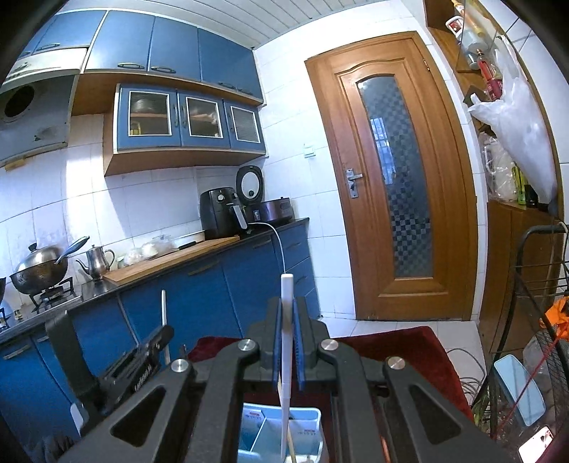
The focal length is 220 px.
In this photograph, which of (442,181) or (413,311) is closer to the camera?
(442,181)

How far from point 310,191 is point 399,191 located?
600 mm

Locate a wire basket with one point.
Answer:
(541,321)

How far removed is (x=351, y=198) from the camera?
1280 millimetres

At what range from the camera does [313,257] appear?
156.5 cm

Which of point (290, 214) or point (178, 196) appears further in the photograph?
point (290, 214)

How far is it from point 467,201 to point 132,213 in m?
1.889

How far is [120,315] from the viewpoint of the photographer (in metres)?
0.534

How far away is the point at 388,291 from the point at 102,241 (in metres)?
1.716

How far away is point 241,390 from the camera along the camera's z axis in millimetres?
63

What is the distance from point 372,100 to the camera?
102.5 centimetres

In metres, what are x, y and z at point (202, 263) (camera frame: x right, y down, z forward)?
(-0.329, 0.064, 0.830)

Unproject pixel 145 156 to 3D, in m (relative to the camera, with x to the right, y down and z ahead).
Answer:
(-0.693, -0.451, 0.851)

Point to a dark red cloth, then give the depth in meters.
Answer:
[420,349], 0.327 meters

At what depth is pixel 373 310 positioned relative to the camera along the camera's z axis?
54.22 inches

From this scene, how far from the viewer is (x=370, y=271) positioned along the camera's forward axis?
133.2 centimetres

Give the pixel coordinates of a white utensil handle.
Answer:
(286, 321)

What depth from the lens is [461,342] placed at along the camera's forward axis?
869mm

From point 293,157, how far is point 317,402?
4.762ft

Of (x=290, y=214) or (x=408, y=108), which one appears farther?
(x=290, y=214)
